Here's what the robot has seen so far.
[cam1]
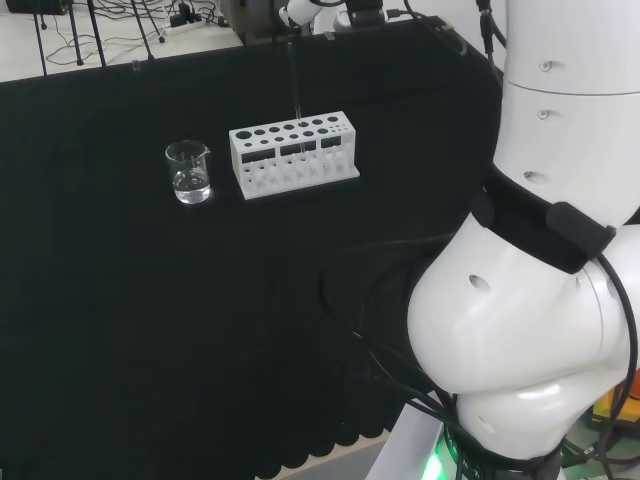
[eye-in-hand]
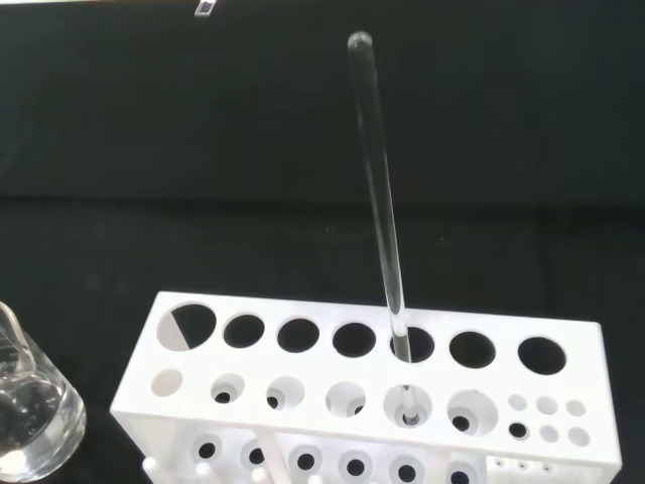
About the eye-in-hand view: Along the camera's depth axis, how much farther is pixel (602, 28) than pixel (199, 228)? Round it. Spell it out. Thirteen centimetres.
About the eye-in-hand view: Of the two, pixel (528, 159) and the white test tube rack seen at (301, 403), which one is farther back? Pixel (528, 159).
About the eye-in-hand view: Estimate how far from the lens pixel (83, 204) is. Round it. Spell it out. Fifty-two centimetres.
